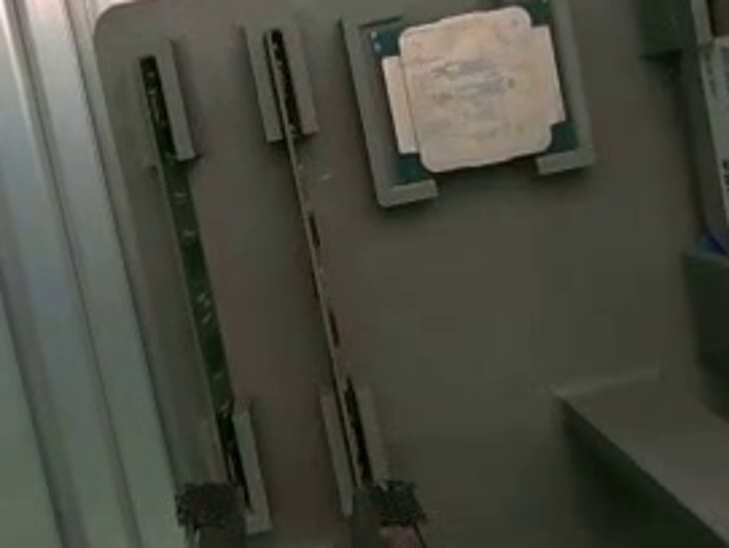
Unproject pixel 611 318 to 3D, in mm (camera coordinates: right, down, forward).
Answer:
(74, 13, 334)

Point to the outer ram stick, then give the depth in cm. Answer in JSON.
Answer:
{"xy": [197, 272], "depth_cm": 31.7}

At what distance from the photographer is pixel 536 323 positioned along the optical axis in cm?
33.2

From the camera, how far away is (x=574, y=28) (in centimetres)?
32.1

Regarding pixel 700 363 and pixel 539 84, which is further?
pixel 700 363

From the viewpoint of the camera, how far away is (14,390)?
1.072 feet

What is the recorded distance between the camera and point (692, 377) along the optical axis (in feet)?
1.116

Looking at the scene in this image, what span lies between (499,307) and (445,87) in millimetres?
70

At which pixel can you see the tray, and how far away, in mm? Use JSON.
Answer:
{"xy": [520, 323], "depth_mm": 332}

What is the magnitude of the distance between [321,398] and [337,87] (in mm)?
93

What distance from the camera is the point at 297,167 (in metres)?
0.310

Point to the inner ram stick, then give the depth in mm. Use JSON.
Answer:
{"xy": [316, 291], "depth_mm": 324}

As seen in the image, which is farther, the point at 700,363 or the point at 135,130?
the point at 700,363

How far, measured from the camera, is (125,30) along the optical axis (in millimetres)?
310

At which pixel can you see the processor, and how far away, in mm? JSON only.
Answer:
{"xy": [469, 92], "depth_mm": 307}

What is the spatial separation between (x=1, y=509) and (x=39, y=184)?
10.4 centimetres

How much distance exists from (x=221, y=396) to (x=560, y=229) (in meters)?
0.114

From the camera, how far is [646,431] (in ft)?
0.961

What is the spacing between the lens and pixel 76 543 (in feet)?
1.099

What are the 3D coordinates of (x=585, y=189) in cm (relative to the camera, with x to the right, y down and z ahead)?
(6.6, -2.6, 32.8)
